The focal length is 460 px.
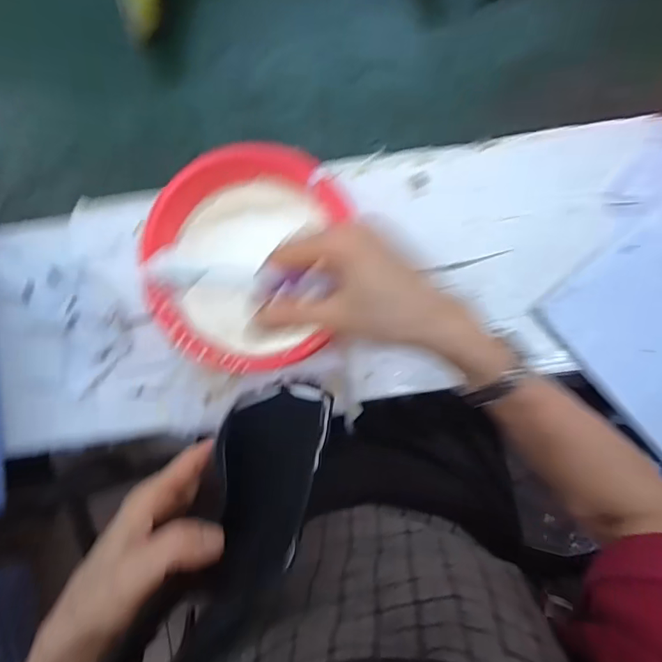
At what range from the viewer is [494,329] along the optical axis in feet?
1.57

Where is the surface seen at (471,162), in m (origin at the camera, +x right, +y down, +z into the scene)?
(0.141, -0.166, 0.491)

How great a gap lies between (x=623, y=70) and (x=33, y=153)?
2.178 feet

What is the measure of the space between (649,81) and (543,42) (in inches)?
4.56

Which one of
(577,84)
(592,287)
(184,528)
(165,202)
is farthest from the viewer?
(577,84)

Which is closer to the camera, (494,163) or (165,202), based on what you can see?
(165,202)

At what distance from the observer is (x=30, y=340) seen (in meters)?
0.49

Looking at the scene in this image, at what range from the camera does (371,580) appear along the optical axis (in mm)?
270

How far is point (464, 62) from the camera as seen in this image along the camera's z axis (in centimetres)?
54.8

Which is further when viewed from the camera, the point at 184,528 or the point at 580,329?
the point at 580,329

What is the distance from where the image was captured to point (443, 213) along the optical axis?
1.605 feet

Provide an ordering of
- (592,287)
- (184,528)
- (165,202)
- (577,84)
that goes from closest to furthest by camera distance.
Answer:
(184,528) → (165,202) → (592,287) → (577,84)

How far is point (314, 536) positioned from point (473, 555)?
118 millimetres

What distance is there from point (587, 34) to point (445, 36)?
0.15m

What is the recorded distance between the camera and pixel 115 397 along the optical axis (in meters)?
0.48

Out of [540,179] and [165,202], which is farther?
[540,179]

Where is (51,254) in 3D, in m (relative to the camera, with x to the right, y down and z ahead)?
(-0.293, -0.078, 0.489)

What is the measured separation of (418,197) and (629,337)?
0.832 feet

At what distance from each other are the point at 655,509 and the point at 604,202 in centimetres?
30.3

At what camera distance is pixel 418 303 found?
30.2cm

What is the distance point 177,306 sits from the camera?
0.42 m

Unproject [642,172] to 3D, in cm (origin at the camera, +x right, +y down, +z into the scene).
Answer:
(30.3, -15.1, 47.9)

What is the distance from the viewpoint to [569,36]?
1.752 ft
